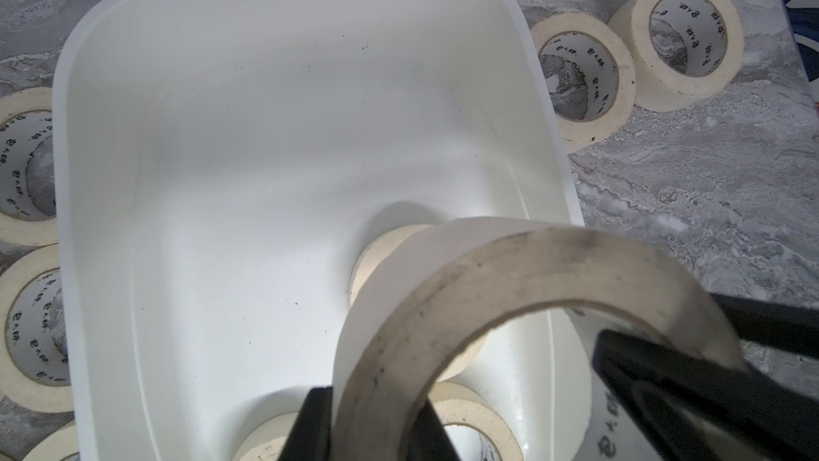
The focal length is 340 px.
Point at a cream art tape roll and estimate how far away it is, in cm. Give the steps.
Position in the image: (4, 161)
Edge pixels: (2, 98), (8, 241)
Size in the image = √((8 - 2)² + (241 - 98)²) = 143 px
True size ≈ 10.3 cm
Distance = focal length · true size / size in the image = 340 · 10.3 / 143 = 24.5 cm
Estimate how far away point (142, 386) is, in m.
0.238
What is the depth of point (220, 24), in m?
0.263
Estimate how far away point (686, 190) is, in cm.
33.6
